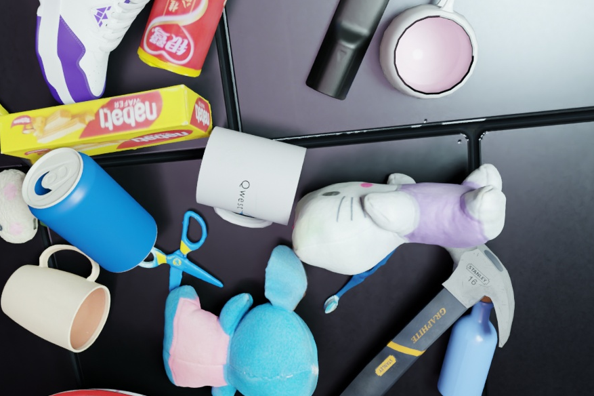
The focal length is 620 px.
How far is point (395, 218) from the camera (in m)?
0.571
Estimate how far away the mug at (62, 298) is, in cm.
73.3
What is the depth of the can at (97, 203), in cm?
65.5
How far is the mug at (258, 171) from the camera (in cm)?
66.2
